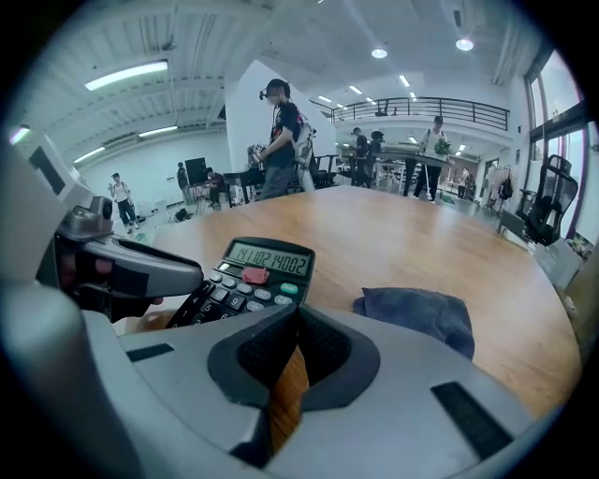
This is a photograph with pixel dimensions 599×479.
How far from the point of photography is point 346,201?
0.52 m

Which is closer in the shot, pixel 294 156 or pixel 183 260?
pixel 183 260

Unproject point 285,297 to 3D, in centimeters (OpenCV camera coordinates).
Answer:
(-1.2, 5.7, 12.4)

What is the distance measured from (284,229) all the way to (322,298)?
0.19 metres

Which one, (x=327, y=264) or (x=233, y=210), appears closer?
(x=327, y=264)

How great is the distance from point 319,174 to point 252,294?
6.766 feet

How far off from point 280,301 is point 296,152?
4.505 feet

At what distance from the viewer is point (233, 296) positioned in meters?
0.12

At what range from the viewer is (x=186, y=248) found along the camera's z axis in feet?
0.82

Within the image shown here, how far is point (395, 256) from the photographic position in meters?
0.21

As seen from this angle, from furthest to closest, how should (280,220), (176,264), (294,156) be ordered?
(294,156)
(280,220)
(176,264)

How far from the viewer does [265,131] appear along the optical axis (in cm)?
269.9

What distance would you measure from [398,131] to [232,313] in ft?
22.66

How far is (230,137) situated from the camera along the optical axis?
2310 millimetres

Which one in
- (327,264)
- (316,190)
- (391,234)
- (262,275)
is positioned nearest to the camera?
(262,275)

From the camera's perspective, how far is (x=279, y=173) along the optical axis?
4.074 feet

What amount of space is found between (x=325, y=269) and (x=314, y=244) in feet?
0.22

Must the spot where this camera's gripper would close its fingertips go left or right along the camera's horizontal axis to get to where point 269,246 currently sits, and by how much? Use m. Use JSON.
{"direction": "left", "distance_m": 0.029}

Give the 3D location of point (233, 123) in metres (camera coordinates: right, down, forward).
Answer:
(-1.280, -2.205, 2.178)

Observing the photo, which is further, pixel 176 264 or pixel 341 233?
pixel 341 233

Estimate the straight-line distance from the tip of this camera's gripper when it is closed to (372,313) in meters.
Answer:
0.08

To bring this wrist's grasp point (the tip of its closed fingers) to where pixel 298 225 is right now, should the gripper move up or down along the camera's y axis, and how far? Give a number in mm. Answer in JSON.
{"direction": "up", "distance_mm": 78}

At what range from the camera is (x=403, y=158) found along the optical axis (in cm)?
101.6

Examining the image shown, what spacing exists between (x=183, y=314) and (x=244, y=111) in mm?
3510

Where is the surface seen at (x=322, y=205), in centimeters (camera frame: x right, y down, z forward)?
(7.9, -10.7, 47.2)

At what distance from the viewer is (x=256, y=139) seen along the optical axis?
2642 millimetres

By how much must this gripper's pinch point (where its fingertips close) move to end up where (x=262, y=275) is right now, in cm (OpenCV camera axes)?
(-3.1, -1.2, 3.6)
